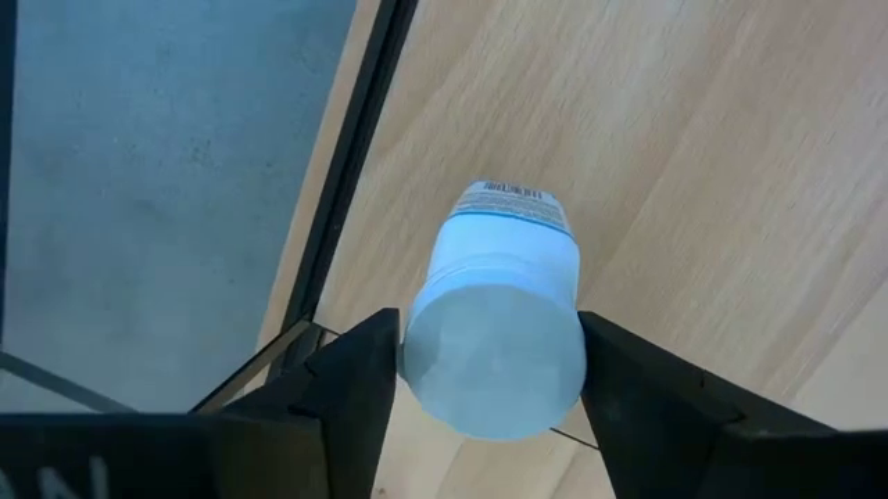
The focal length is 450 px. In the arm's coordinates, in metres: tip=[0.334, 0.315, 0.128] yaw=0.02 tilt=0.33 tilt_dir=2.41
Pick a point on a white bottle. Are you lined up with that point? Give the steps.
White bottle: pixel (494, 348)
Where the gripper would land: (489, 332)
Offset right in the image ≈ 0.004 m
Offset up in the image ≈ 0.004 m
Image right, in the arm's axes = (cos(yaw), sin(yaw)) = (cos(0.02), sin(0.02)) = (1.000, 0.020)
Image up, in the arm's axes = (-sin(yaw), cos(yaw)) = (-0.020, 1.000)
Move = offset right × image right + offset up × image up = 0.004 × (1.000, 0.020) + 0.004 × (-0.020, 1.000) = (0.004, 0.004) m
Goal = tip + move = (0.334, 0.315) + (0.004, 0.004) = (0.338, 0.319) m
Length of the move = √(0.004² + 0.004²) = 0.006 m
Lined up (within 0.02 m)? 0.006 < 0.02, so yes
